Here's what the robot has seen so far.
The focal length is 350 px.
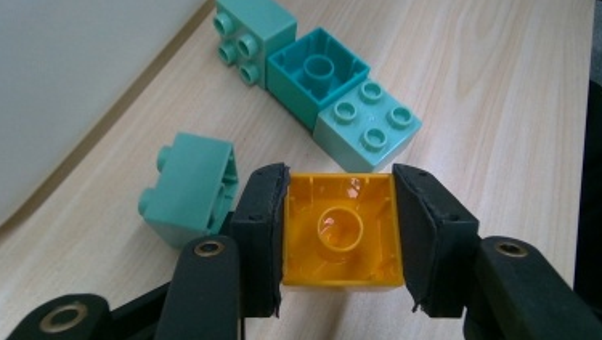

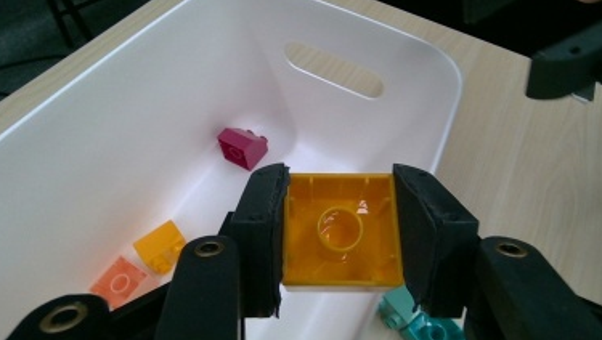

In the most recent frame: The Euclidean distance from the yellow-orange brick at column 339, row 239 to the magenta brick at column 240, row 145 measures 22.1 centimeters.
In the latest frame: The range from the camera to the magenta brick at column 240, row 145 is 30.5 centimeters.
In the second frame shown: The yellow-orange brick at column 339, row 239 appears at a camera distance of 9.8 centimeters.
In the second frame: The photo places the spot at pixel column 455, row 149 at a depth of 35.5 centimeters.
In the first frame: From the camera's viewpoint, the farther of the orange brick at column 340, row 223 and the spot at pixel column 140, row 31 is the spot at pixel column 140, row 31.
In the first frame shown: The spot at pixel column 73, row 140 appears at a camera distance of 13.2 centimeters.
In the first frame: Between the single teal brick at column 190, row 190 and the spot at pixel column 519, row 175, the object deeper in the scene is the spot at pixel column 519, row 175.
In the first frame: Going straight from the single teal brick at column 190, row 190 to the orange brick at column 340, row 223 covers 4.8 centimeters.
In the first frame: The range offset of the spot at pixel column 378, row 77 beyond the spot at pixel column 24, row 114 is 7.0 centimeters.
